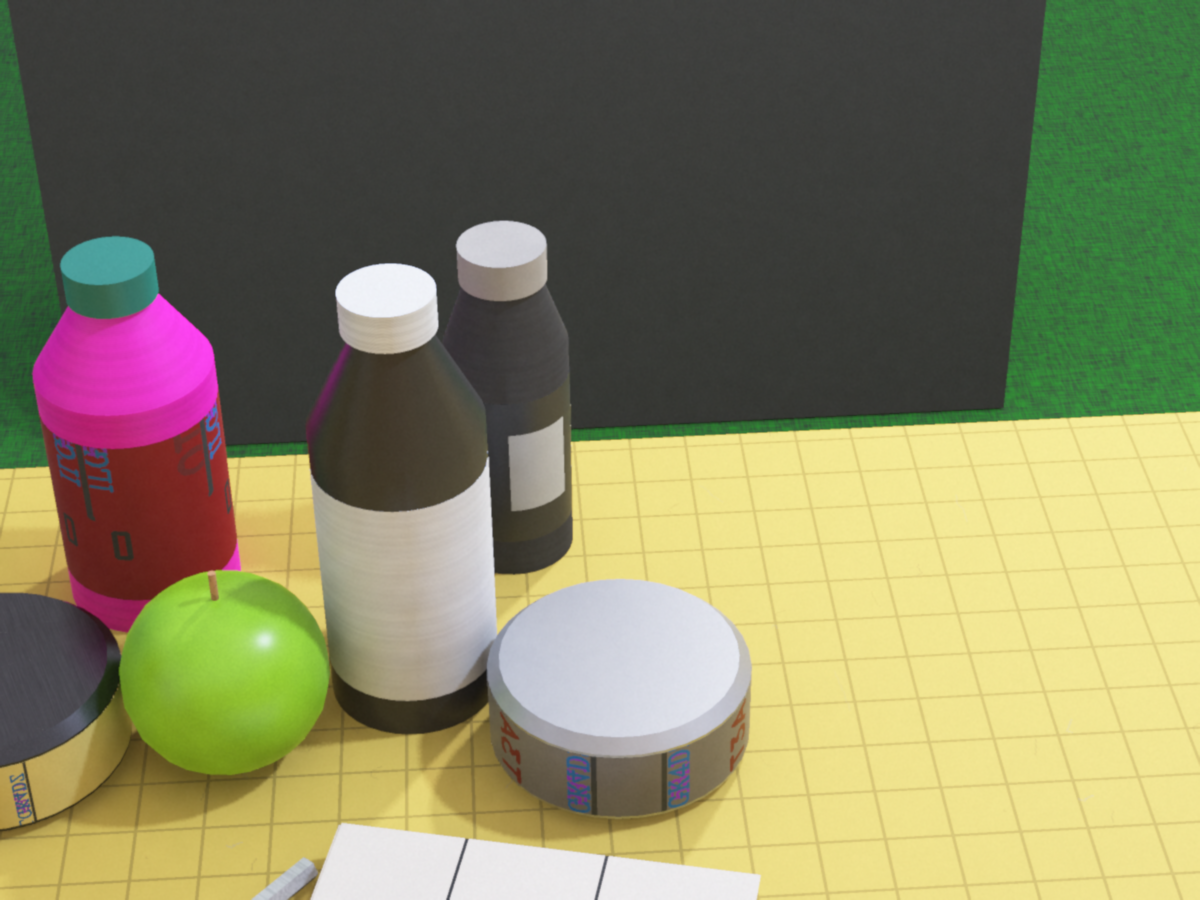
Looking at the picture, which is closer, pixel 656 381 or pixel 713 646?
pixel 713 646

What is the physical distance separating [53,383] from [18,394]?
1595 mm

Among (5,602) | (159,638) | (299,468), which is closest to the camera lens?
(159,638)

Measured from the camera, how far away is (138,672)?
74.7 centimetres

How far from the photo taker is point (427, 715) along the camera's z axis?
0.786 m

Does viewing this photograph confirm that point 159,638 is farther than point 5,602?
No

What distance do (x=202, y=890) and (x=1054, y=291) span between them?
184.6 cm

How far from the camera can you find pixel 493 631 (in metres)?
0.793

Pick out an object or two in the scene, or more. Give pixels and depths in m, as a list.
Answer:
- bottle (517, 390): 0.811 m

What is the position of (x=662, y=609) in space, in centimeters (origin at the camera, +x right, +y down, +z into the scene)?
(2.0, 5.2, 78.6)

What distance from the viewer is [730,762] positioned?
0.763m

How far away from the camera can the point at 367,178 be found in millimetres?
2097

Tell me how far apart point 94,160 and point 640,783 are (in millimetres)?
1444

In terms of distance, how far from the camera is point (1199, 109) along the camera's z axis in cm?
277.3

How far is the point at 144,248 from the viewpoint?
78.5 cm

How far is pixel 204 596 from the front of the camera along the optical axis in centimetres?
75.3

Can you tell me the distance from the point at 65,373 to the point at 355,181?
1.332 meters

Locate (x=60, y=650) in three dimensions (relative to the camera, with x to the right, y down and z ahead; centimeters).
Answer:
(-17.4, 6.5, 77.3)
